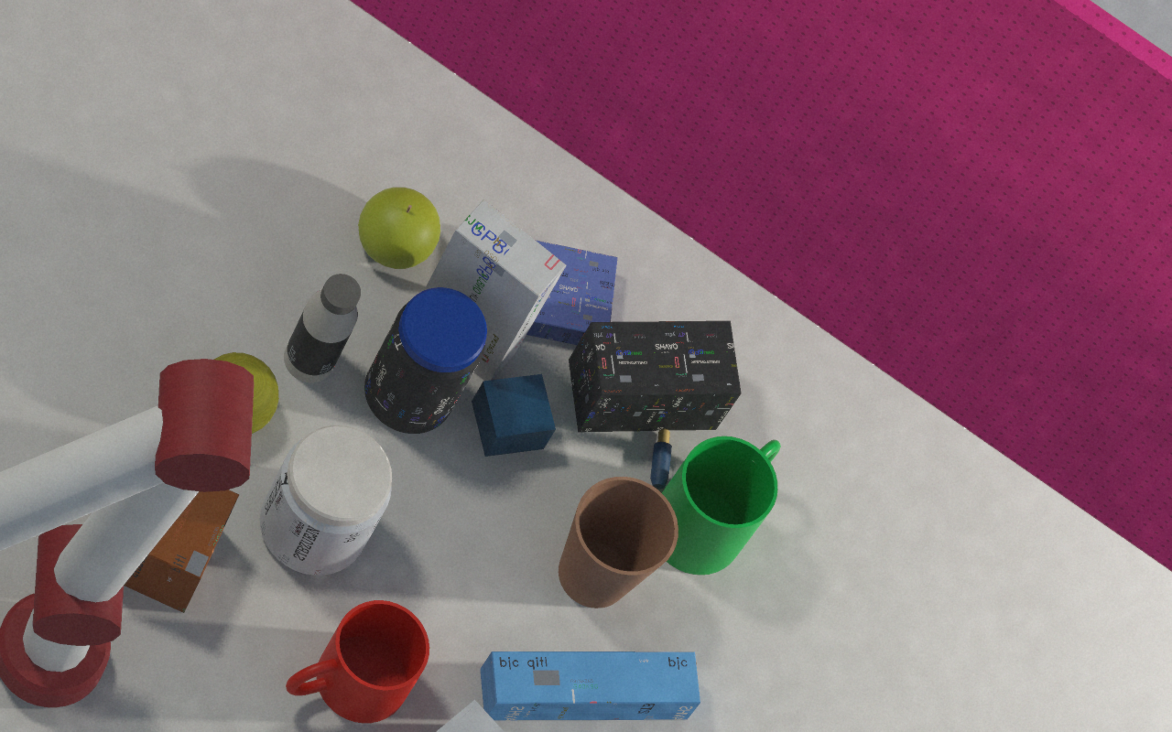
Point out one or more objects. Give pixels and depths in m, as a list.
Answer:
- plug (661, 460): 3.899 m
- box (590, 685): 3.771 m

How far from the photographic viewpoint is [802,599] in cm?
389.6

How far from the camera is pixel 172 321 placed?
3.856 meters

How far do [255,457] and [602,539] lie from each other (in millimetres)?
290

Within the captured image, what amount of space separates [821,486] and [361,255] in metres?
0.427

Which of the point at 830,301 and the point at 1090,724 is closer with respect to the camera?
the point at 1090,724

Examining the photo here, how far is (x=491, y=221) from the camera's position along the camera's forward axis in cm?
376.9

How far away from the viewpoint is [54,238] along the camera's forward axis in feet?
12.662

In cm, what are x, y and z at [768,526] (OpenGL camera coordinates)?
(15.1, -13.2, -391.6)

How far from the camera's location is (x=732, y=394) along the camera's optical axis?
152.47 inches

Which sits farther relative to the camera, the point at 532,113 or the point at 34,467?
the point at 532,113

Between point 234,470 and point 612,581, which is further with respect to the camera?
point 612,581

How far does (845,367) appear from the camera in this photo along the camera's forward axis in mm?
3995

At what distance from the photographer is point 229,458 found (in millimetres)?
3267

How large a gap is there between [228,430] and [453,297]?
52.9 centimetres

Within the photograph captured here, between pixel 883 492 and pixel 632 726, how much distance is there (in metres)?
0.315

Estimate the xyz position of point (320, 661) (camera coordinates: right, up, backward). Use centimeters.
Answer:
(-20.9, -23.3, -374.9)

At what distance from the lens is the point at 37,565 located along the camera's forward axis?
357.0 centimetres
